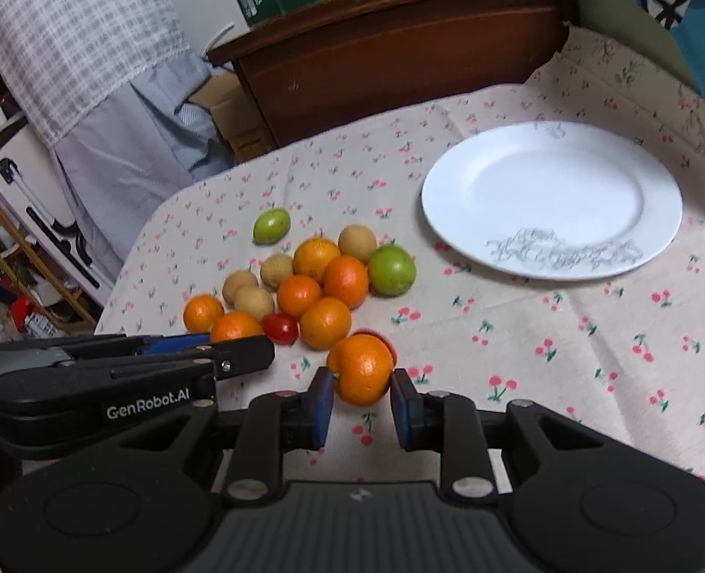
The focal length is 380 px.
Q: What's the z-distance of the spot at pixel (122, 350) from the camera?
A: 18.6 cm
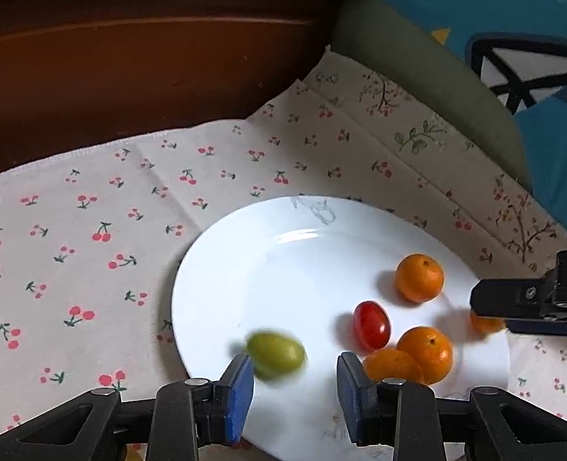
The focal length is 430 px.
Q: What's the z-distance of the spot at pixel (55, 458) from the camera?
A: 6.1 cm
